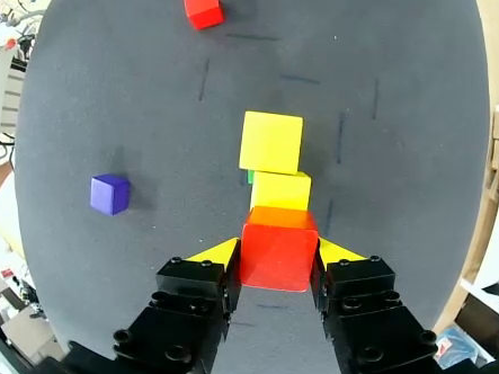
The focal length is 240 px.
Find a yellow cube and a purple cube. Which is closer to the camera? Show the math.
Yellow cube: pixel (270, 134), depth: about 12.1 cm
Purple cube: pixel (110, 189), depth: about 17.1 cm
Compare the depths: 12.1 < 17.1
Closer: yellow cube
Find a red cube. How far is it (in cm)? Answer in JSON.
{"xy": [203, 9], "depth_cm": 17.2}
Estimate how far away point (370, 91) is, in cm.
20.8
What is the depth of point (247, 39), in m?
0.202
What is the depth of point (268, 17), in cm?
20.2
